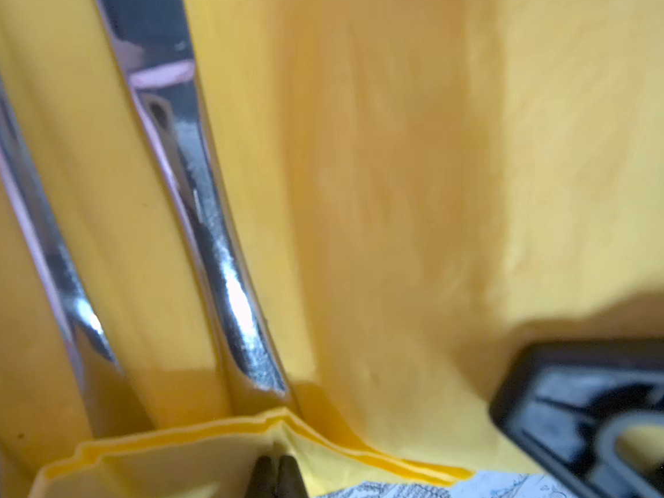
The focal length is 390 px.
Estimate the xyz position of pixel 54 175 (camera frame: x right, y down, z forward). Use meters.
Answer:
(-0.044, -0.011, 0.056)

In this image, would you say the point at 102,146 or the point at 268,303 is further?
the point at 268,303

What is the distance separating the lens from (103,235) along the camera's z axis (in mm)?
62

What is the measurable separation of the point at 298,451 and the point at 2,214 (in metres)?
0.076

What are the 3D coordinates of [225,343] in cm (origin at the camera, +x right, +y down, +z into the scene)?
(-2.3, 1.9, 8.1)

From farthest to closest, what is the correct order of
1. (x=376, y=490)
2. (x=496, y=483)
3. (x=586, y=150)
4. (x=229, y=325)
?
(x=496, y=483)
(x=376, y=490)
(x=229, y=325)
(x=586, y=150)

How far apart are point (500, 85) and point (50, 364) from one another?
81 millimetres

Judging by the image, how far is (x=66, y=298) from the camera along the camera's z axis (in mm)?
60

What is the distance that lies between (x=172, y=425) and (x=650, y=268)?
8.5cm

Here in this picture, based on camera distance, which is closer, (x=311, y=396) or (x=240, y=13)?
(x=240, y=13)

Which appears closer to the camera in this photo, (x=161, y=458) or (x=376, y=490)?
(x=161, y=458)

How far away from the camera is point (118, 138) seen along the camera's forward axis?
5.9 centimetres

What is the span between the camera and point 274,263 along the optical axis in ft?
0.271

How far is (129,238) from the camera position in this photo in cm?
6.4

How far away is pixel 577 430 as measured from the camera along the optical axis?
6.1 centimetres

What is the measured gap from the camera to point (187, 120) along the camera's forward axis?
0.064 m

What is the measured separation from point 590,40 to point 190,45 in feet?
0.181

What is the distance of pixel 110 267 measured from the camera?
6.4 centimetres

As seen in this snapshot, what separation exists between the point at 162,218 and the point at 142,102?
1.9 centimetres

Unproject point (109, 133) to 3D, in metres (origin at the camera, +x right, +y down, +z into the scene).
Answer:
(-0.036, -0.017, 0.058)

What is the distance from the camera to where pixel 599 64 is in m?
0.052

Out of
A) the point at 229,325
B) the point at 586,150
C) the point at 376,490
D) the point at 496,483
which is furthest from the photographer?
the point at 496,483

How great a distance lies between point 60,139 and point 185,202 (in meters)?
0.021
